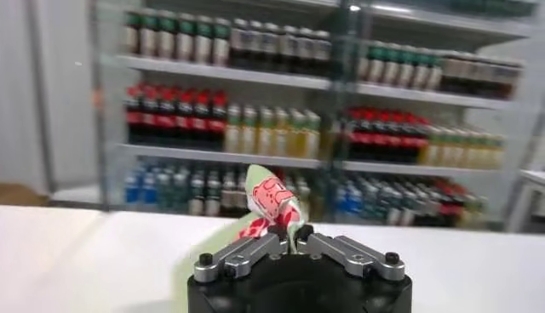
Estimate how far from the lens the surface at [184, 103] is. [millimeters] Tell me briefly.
The distance between the lens and the surface at [184, 103] is 1198 mm.
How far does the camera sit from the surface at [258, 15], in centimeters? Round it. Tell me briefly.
In camera coordinates, the surface at [258, 15] has a depth of 140 cm.
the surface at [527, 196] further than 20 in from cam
Yes.
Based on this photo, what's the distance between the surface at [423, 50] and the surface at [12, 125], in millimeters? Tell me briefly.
Measured point to point, the surface at [423, 50] and the surface at [12, 125] are 2349 mm apart.
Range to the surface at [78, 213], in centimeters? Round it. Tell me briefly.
Seen from the camera, the surface at [78, 213] lies at a depth of 52 cm.
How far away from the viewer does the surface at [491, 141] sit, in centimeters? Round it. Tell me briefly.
The distance between the lens and the surface at [491, 141] is 141 cm.
